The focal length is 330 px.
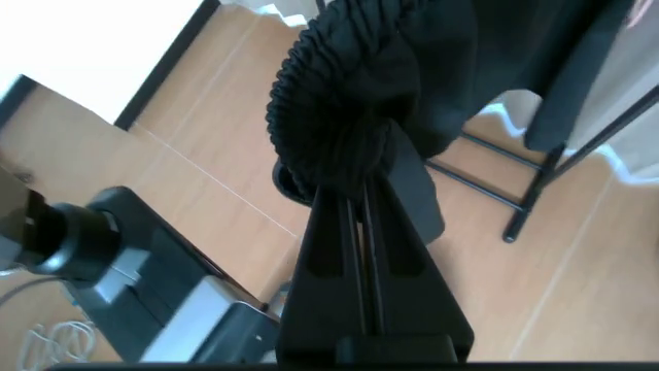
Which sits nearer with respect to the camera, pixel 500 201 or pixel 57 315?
pixel 500 201

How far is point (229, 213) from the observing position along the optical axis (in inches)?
53.85

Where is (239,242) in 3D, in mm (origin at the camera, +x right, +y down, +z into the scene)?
(-355, 230, 1326)

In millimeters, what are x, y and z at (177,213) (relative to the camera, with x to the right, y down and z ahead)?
(-641, 122, 1406)

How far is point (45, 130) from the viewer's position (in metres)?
1.67

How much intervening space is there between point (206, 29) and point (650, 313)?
2.08 meters

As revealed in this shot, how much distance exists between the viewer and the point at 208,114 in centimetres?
151.3

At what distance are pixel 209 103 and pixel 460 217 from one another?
3.900 ft

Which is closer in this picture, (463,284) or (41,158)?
(463,284)

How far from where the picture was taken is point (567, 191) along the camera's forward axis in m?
1.13

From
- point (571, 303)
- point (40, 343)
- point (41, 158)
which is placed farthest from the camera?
point (41, 158)

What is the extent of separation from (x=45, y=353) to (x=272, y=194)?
1.18 m

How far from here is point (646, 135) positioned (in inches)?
36.47

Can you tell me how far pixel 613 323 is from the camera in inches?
39.54

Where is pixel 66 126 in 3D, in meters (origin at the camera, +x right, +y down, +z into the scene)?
(-1.322, -0.298, 1.650)

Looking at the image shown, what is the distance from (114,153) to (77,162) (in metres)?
0.20

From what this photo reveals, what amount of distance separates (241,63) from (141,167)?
0.67 metres

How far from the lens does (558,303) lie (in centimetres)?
105.0

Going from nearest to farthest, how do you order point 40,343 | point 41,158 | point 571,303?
point 571,303 → point 40,343 → point 41,158

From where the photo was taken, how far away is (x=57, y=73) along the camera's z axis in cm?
139.3

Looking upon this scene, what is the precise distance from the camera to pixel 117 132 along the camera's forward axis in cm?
157.9

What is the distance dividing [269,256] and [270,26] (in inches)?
42.96

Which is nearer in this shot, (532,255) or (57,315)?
(532,255)
